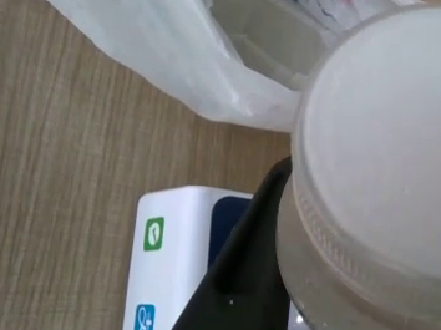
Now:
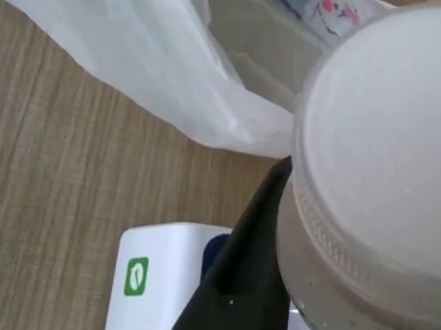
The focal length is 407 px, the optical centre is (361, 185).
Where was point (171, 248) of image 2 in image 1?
[183, 209]
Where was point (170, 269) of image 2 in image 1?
[183, 226]
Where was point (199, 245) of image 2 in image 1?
[209, 206]
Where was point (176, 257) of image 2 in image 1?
[188, 216]
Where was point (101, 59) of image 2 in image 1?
[116, 41]
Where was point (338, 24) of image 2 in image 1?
[333, 6]
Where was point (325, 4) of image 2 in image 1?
out of view
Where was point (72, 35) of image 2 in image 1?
[91, 20]
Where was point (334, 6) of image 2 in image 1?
out of view
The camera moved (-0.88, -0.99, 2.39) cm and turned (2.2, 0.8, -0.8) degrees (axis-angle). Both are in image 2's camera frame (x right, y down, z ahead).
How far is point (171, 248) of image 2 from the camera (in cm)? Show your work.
In image 1: (183, 209)
Lens distortion: small
Without the rotation = (183, 209) rotated by (-2.2, -0.8, 0.8) degrees = (175, 222)
Parallax in y = 222 − 248 = -26 px
Pixels from centre = 222 − 185 = 37 px
Depth = (focal length × move down − pixels from centre × move ahead) / parallax = (407 × (-0.99) − 37 × 2.39) / (-26) = (-402.93 − 88.43) / (-26) = -491.36 / (-26) = 18.9 cm
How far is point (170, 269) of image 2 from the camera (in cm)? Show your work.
In image 1: (183, 226)
Lens distortion: small
Without the rotation = (183, 226) rotated by (-2.2, -0.8, 0.8) degrees = (175, 240)
Parallax in y = 240 − 269 = -29 px
Pixels from centre = 240 − 185 = 55 px
Depth = (focal length × move down − pixels from centre × move ahead) / parallax = (407 × (-0.99) − 55 × 2.39) / (-29) = (-402.93 − 131.45) / (-29) = -534.38 / (-29) = 18.4 cm
